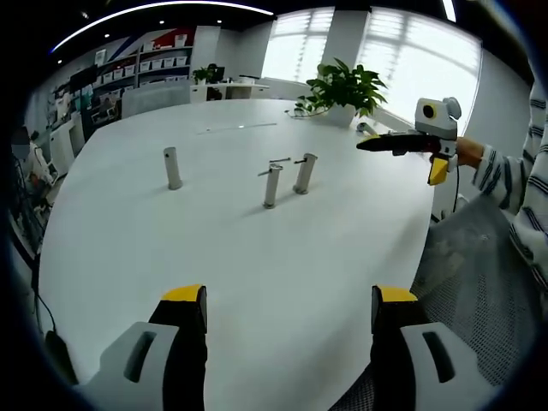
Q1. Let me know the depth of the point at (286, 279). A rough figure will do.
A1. 177 millimetres

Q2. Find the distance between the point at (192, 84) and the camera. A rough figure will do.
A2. 2323 millimetres

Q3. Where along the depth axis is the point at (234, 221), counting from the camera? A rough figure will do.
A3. 224 millimetres

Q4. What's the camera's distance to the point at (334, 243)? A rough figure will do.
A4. 227 millimetres

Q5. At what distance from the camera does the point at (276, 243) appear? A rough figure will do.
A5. 211 millimetres

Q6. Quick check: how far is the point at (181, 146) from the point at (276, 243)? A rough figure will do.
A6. 336 millimetres

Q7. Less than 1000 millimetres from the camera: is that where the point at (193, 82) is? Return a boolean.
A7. False

